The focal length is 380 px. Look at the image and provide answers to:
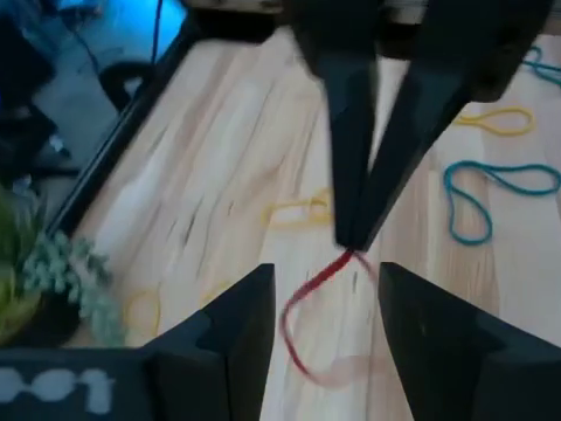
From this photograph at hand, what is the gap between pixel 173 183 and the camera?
0.411 meters

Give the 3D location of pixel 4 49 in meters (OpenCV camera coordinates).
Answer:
(-1.874, -1.091, 2.633)

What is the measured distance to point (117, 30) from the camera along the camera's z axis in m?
3.188

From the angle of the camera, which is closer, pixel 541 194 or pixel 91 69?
pixel 541 194

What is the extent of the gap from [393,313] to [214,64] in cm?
52.9

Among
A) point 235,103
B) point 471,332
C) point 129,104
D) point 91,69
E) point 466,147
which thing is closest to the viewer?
point 471,332

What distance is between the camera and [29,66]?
2.817m

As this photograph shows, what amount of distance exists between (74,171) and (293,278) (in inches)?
83.04

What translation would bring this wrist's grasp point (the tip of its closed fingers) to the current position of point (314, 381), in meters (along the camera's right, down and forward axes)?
(0.008, 0.090, 0.131)

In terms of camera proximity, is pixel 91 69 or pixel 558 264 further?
pixel 91 69

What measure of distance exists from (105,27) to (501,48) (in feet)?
12.725

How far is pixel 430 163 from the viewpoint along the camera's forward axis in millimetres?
317

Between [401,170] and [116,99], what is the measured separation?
567mm

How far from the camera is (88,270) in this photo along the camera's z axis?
1.098ft

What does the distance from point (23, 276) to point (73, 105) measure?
2686 millimetres

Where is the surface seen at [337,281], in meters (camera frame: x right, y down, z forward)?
(0.042, 0.052, 0.278)

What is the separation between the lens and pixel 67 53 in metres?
3.206

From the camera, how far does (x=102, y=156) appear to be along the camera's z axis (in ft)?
1.524

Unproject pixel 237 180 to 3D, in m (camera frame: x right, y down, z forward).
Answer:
(-0.042, -0.030, 0.381)

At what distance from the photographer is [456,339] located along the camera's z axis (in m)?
0.064

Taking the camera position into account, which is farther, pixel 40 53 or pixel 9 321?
pixel 40 53

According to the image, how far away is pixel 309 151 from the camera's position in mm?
375

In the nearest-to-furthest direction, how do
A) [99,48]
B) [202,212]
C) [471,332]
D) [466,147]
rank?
[471,332], [466,147], [202,212], [99,48]

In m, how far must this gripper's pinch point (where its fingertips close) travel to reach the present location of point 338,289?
0.172

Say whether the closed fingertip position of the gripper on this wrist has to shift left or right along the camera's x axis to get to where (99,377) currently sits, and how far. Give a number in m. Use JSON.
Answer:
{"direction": "left", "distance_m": 0.031}

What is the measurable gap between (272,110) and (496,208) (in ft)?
0.852

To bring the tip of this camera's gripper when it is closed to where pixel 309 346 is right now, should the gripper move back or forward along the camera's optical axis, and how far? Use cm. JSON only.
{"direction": "forward", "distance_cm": 14.7}
